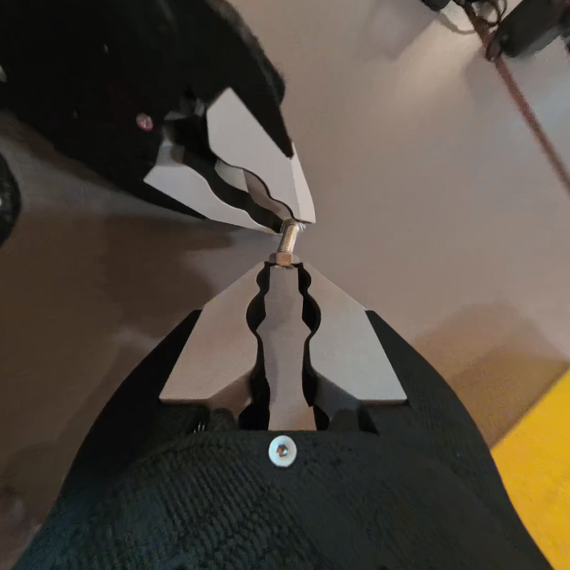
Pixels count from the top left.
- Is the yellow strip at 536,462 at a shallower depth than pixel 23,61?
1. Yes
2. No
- 2.
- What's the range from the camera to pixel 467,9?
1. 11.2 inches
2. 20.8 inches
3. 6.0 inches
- 1.
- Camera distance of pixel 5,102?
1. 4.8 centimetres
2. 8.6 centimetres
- 2.
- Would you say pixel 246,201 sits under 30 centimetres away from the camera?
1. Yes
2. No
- 1.
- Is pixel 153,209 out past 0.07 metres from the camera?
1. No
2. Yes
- 2.
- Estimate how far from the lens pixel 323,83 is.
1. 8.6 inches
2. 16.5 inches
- 1.
